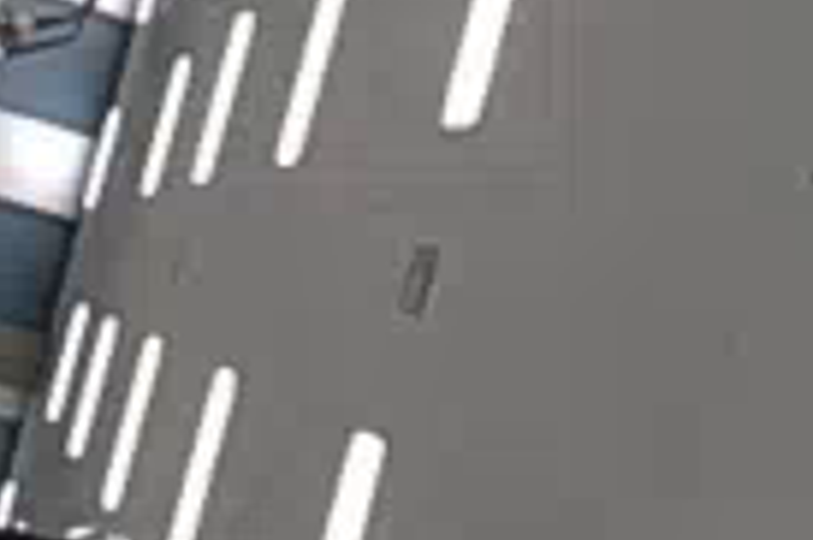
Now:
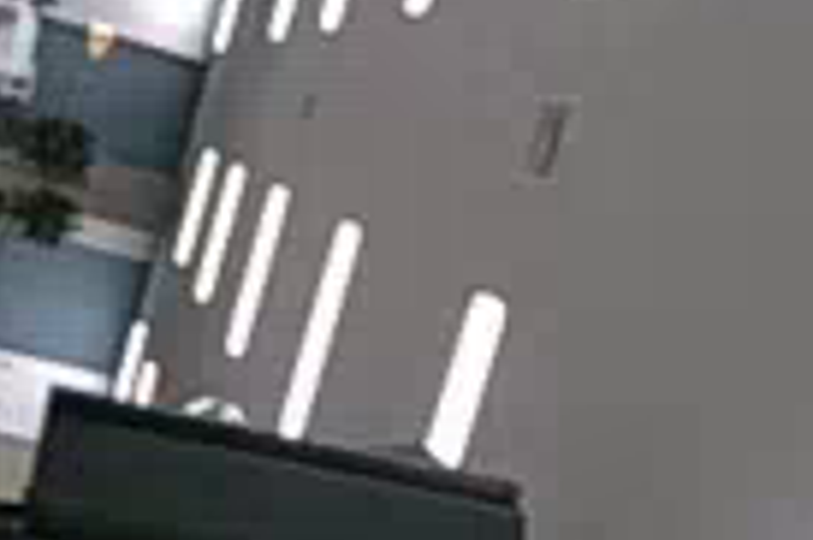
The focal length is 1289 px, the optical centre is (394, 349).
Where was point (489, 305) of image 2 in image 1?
[369, 443]
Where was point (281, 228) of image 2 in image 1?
[156, 378]
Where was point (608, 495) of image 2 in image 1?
out of view
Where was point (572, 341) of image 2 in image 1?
[452, 473]
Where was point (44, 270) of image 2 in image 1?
out of view
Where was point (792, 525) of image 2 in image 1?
out of view
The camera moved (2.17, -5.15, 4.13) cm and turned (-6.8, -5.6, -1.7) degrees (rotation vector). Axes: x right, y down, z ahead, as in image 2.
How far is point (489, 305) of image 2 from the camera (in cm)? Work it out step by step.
In image 1: (369, 443)
Lens distortion: small
Corrected for the turn = (369, 443) rotated by (6.8, 5.6, 1.7) degrees = (495, 291)
Shift in y = 291 - 305 = -14 px
Pixels from centre = 291 - 349 = -58 px
Depth = (focal length · move down - pixels from centre · move ahead) / shift = (1289 · (-5.15) - (-58) · 4.13) / (-14) = (-6638.35 - (-239.54)) / (-14) = -6398.81 / (-14) = 457.1 cm
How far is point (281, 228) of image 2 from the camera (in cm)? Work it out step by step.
In image 1: (156, 378)
Lens distortion: small
Corrected for the turn = (156, 378) rotated by (6.8, 5.6, 1.7) degrees = (285, 220)
Shift in y = 220 - 228 = -8 px, too small to triangulate
Estimated depth ≈ 823.6 cm
